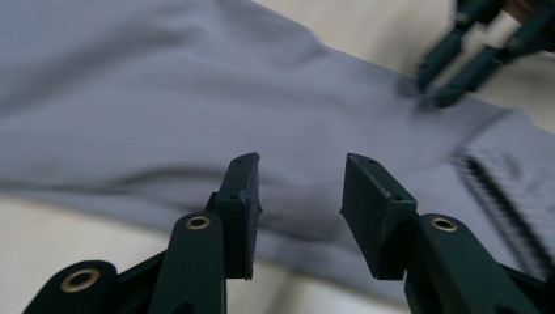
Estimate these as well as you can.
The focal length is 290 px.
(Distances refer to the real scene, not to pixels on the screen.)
> Length of the straight line joining the spot at [373, 96] and the spot at [148, 287]?
196 mm.
> Give me the range from the camera to the spot at [515, 179].
178 mm.
> The spot at [449, 119] or the spot at [356, 276]: which one is nearer the camera?
The spot at [356, 276].
> Where along the depth axis is the spot at [292, 240], counting from the camera?
141 mm.
> Estimate the distance between the camera and the spot at [461, 198].
168 mm.
> distance camera the spot at [148, 287]
62 mm.
> Give me the range from the camera to the spot at [373, 96].
213 mm.
> Measure the straight-line distance from the spot at [449, 119] to the spot at [292, 240].
152 mm.
